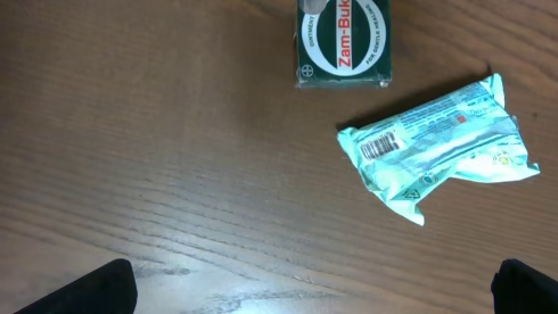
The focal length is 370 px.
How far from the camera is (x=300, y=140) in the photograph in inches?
10.26

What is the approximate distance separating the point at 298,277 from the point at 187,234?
0.274ft

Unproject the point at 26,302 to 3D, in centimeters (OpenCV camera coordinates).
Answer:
(-16.4, 9.5, 25.7)

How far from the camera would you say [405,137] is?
238 millimetres

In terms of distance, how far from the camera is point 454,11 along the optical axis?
0.857 feet

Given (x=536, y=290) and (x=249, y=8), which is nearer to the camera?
(x=536, y=290)

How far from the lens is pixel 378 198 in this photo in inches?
10.49

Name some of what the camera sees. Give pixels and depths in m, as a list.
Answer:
- green Zam-Buk box (342, 38): 0.234 m
- bare bench (173, 173): 0.258 m
- crumpled teal packet (436, 149): 0.231 m

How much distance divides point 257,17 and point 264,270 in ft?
0.578

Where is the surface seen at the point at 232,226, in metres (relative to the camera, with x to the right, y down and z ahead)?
(-0.031, 0.048, 0.261)

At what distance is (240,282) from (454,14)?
250 mm

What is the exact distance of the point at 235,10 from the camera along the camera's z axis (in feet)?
0.835

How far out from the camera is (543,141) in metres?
0.269

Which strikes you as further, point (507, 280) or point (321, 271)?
point (321, 271)

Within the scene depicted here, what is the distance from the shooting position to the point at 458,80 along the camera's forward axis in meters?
0.264

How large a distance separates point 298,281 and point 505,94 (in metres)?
0.209

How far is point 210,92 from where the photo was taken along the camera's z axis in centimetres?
25.6
